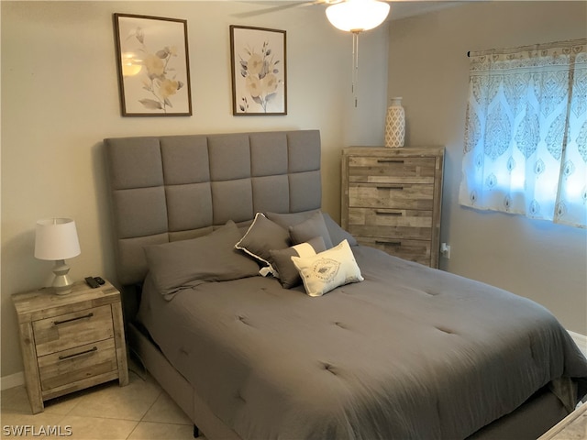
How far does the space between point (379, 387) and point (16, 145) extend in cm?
238

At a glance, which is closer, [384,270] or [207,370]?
[207,370]

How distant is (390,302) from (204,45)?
2157 millimetres

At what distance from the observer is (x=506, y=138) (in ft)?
11.2

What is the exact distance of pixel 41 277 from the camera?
113 inches

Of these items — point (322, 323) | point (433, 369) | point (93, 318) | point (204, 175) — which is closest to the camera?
point (433, 369)

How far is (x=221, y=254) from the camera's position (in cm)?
295

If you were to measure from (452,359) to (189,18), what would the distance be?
2669mm

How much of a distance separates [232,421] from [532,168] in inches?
104

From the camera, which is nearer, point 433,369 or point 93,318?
point 433,369

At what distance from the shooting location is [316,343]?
6.66ft

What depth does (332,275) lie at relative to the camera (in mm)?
2658

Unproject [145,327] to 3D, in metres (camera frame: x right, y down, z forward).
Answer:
(-0.94, 0.69, 2.98)

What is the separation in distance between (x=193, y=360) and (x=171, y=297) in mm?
491

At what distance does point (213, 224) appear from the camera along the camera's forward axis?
332 cm

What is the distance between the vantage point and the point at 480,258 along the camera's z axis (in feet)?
12.4

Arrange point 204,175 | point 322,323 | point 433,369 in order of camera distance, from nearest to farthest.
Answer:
1. point 433,369
2. point 322,323
3. point 204,175

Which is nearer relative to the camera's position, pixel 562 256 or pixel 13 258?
pixel 13 258

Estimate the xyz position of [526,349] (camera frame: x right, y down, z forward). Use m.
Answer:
(1.06, 0.59, 2.14)

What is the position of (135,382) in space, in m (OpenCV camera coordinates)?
(-0.99, 1.02, 2.92)

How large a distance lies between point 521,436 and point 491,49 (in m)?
2.64

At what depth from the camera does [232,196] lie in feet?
11.0

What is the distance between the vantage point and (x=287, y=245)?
121 inches
